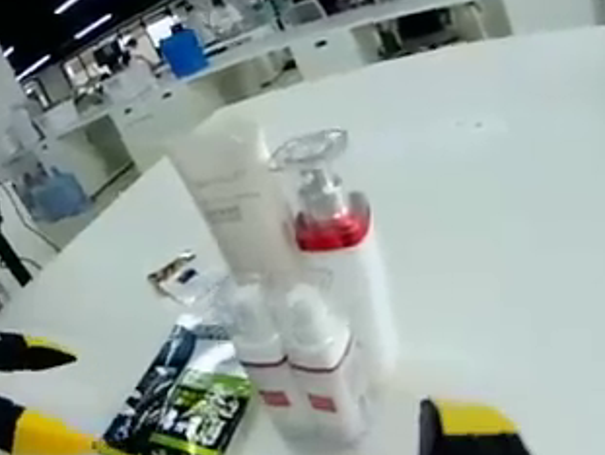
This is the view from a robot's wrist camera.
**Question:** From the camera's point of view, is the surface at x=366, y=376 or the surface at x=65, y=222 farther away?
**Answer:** The surface at x=65, y=222.

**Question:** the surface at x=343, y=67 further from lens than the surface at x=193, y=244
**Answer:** Yes.

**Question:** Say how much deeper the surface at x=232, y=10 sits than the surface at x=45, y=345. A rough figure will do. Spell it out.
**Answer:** Four hundred sixty-four centimetres.

